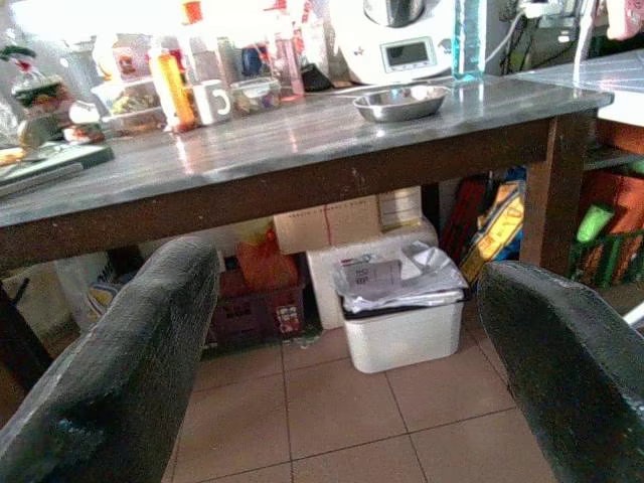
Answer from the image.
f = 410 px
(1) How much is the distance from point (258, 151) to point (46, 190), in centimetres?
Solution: They're about 33.7 centimetres apart.
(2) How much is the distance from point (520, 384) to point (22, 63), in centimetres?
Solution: They're about 123.1 centimetres apart.
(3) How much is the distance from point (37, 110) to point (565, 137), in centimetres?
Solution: They're about 115.2 centimetres apart.
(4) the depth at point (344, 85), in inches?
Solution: The depth is 43.1 inches.
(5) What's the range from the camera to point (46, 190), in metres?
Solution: I'd say 0.631 metres.
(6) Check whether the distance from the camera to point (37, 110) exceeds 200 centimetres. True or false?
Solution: false
